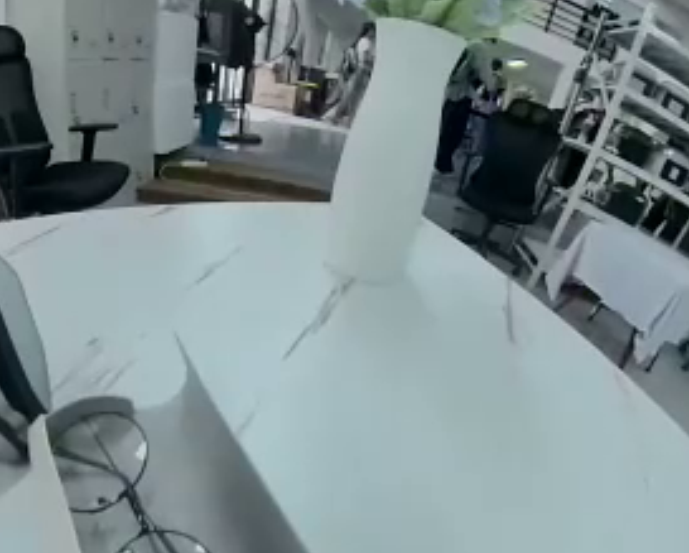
A string stretched from point (576,218) to point (44,183) would measure 10.3 feet.
From the viewpoint of this photo, point (44,183) is 4.6 feet away.
Of point (649,294) and point (576,218), the one farther from the camera is point (576,218).
Seen from the camera, point (579,130) lies at a depth of 8.6 feet.
From the lens, point (634,402) is about 1.0 feet away.
The vector from point (579,130) to point (649,294) has a length of 5.2 feet.
From the viewpoint of this photo, point (685,319) is 5.3 feet away.
